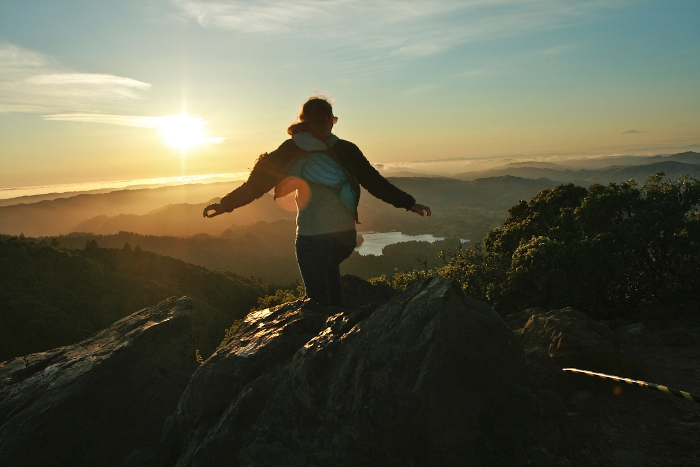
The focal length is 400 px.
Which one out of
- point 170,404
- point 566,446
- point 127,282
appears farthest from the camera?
point 127,282

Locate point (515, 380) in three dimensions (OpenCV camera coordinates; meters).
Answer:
(1.37, 1.22, 3.34)

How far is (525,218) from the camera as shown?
15.5 metres

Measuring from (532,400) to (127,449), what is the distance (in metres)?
4.42

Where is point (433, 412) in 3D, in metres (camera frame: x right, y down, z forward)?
(0.62, 1.33, 3.00)

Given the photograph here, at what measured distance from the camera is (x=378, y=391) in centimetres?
316

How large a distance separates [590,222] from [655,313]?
3.20 m

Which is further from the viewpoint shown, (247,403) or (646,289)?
(646,289)

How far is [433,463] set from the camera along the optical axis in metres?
2.98

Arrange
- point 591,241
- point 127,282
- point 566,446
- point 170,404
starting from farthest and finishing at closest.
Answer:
point 127,282, point 591,241, point 170,404, point 566,446

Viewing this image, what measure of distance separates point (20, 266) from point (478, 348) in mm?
68184

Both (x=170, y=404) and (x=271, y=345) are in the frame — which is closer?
(x=271, y=345)

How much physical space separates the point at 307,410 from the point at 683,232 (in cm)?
1212

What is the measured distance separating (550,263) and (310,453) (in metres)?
9.65

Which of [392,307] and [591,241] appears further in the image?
[591,241]

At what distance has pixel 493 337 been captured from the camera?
3527mm

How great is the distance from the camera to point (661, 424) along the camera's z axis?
4590 mm

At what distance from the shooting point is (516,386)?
329cm

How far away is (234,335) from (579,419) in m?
4.08

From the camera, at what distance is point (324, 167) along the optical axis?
13.9 feet

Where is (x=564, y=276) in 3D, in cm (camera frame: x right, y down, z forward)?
(574, 116, 1082)

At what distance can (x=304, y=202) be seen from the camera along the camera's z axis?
4344 millimetres

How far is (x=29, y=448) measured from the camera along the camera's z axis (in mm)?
4402
